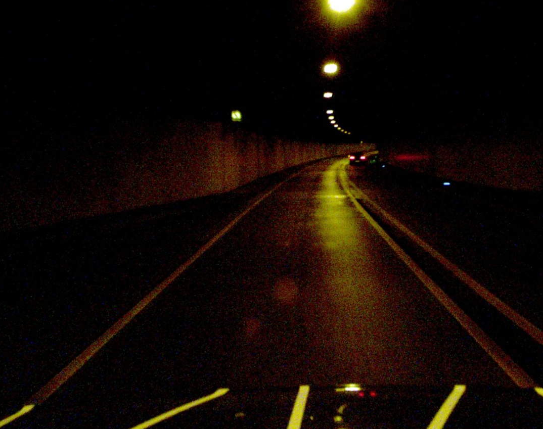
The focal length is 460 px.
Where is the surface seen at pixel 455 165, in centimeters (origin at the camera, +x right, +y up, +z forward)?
(854, 221, 2034)

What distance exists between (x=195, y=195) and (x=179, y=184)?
3.48 ft

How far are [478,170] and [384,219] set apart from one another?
8.74 metres

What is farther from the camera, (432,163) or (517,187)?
(432,163)

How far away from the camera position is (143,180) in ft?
40.9

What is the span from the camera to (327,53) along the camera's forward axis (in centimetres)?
1445

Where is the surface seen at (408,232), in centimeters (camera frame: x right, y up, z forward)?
(274, -34, 891)

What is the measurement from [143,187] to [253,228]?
3.57 meters

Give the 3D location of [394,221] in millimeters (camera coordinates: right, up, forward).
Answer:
(2816, -156, 10218)

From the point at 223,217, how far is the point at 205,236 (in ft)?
8.56

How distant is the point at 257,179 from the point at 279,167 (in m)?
9.90

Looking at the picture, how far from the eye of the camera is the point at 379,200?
47.4 feet

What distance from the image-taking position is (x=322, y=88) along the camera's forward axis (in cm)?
2367

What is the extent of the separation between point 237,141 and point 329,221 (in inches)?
377

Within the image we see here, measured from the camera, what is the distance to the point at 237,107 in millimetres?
19149

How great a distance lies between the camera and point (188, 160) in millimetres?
14556

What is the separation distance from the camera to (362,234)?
897 centimetres

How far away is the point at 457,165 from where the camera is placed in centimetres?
1988

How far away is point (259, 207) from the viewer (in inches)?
570
